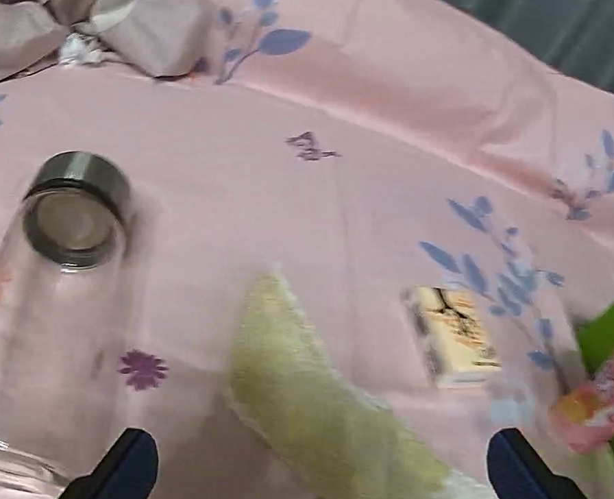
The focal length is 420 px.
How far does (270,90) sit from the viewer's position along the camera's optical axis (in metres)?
0.534

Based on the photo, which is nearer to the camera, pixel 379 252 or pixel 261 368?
pixel 261 368

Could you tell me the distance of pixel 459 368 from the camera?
248mm

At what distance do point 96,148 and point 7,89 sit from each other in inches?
6.02

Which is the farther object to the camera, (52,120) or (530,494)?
(52,120)

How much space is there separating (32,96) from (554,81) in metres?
0.728

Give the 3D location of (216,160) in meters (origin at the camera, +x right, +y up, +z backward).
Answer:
(-0.077, 0.077, -0.348)

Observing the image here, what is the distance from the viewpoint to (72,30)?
1.238 ft

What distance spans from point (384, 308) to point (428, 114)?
371mm

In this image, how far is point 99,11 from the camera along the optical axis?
376 mm

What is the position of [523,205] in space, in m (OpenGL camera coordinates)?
(0.310, 0.073, -0.551)

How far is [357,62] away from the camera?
1.683 feet

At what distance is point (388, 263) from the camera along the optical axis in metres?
0.333

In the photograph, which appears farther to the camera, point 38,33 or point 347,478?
point 38,33

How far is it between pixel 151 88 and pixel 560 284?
19.78 inches

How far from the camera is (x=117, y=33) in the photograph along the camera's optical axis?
389mm

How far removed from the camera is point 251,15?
0.472m

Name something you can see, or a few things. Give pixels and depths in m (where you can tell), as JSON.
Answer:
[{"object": "clear glass bottle", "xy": [42, 341]}, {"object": "towel", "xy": [360, 471], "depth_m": 0.172}, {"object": "small tan box", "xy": [455, 338], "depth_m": 0.264}, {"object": "tablecloth", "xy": [380, 94], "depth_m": 0.538}, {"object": "pink cloth", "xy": [327, 94], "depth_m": 0.538}, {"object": "glass jar", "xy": [52, 307]}]
